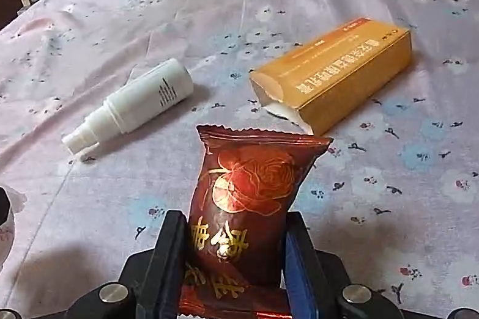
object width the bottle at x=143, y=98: 29 millimeters
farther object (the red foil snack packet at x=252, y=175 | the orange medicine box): The orange medicine box
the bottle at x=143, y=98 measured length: 98 millimeters
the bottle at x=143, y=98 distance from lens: 248 millimeters
